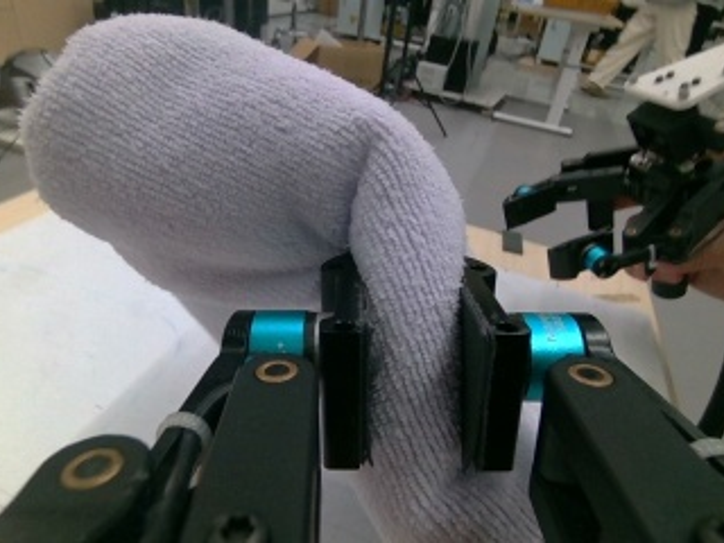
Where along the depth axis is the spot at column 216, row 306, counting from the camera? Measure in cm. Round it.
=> 12
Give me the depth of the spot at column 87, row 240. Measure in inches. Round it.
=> 15
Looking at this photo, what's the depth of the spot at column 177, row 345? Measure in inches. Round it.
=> 12
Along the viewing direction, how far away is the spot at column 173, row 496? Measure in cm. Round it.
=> 6
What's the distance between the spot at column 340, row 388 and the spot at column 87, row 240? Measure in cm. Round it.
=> 38
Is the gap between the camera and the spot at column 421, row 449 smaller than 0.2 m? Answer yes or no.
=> Yes
